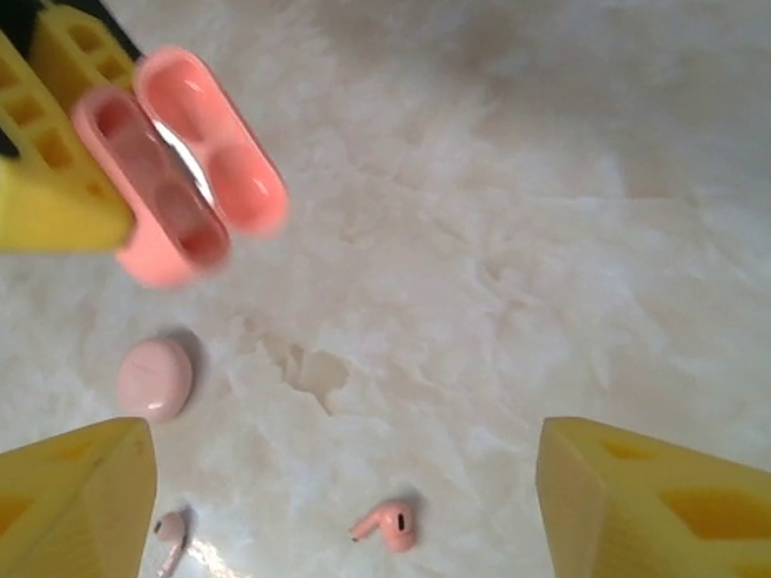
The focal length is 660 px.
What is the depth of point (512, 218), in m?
0.339
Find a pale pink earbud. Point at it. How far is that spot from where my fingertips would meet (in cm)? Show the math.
Where the fingertips would meet: at (347, 449), depth ≈ 9.3 cm
Pale pink earbud: at (392, 515), depth ≈ 29.4 cm
Ahead = object depth − fingertip depth = 29.4 − 9.3 = 20.1 cm
Right of the fingertips ≈ 2.2 cm
Down from the fingertips ≈ 10.6 cm
Total distance = √(ahead² + right² + down²) = √(20.1² + 2.2² + 10.6²) = 22.8 cm
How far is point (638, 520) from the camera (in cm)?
6.4
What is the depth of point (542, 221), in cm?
33.2
